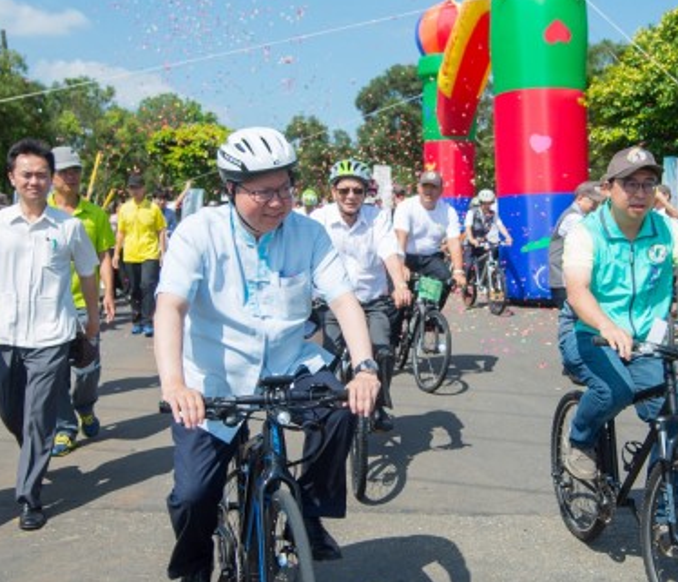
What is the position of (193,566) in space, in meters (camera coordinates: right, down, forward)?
(-0.56, 1.08, 3.54)

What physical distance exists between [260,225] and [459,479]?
2860 millimetres

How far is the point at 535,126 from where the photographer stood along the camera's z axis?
14.0 m

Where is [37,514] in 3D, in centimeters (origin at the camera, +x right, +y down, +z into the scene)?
(-165, 123, 507)

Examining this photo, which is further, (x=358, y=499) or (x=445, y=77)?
(x=445, y=77)

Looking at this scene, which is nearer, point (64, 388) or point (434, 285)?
point (64, 388)

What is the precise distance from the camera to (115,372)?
9.72m

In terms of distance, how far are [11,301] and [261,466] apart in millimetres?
2638

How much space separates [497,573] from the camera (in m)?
4.07

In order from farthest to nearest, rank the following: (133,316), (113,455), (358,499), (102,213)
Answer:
1. (133,316)
2. (102,213)
3. (113,455)
4. (358,499)

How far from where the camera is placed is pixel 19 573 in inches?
174

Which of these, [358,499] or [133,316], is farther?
[133,316]

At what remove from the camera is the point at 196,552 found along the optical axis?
350cm

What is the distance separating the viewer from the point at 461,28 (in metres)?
17.2

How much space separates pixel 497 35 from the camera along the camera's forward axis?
1467 centimetres

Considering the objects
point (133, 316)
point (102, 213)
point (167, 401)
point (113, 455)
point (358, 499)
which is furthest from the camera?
point (133, 316)

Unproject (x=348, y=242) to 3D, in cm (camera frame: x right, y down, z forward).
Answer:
(8, -36, 659)

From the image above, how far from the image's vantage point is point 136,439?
6.86m

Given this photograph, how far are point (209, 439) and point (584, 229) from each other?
1880 millimetres

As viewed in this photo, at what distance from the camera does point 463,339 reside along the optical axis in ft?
37.2

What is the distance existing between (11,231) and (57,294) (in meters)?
0.44

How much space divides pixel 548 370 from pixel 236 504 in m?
6.21

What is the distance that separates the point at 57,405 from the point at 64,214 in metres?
1.10
